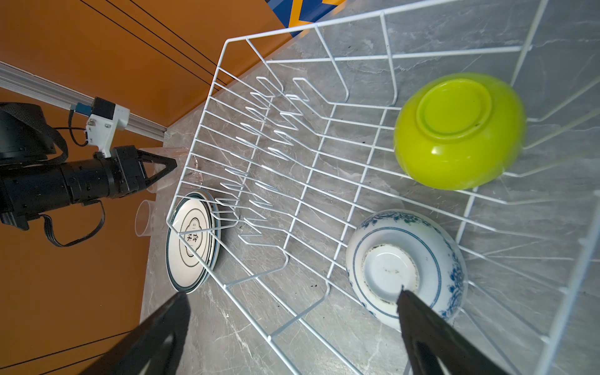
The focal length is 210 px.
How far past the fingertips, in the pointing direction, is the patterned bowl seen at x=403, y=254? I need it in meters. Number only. 0.075
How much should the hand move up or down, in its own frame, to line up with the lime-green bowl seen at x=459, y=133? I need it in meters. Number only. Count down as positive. -0.042
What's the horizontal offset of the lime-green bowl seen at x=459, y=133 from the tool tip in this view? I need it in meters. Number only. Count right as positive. 0.142
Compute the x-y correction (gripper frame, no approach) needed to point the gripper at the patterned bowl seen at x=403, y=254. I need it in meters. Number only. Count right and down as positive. (0.098, 0.048)
